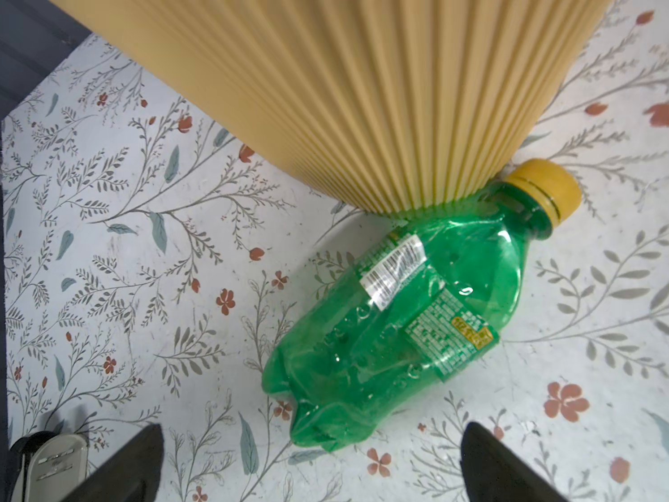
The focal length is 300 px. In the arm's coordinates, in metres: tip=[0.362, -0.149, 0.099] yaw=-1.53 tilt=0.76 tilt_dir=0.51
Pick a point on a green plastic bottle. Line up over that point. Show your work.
Green plastic bottle: pixel (413, 314)
Spot straight below the gripper: (344, 413)
Offset right in the image ~ 0.030 m
Offset up in the image ~ 0.039 m
Image right, in the arm's axes = (cos(yaw), sin(yaw)) = (cos(-1.53), sin(-1.53)) = (0.041, -0.999)
Image up, in the arm's axes = (-sin(yaw), cos(yaw)) = (0.999, 0.041)
Move = offset right * image right + offset up * image up = 0.030 * (0.041, -0.999) + 0.039 * (0.999, 0.041) = (0.040, -0.028) m
New position = tip + move = (0.362, -0.149) + (0.040, -0.028) = (0.402, -0.177) m
Distance to move = sqrt(0.040**2 + (-0.028)**2) = 0.049 m
Already lined up (within 0.02 m)? 0.049 >= 0.02, so no
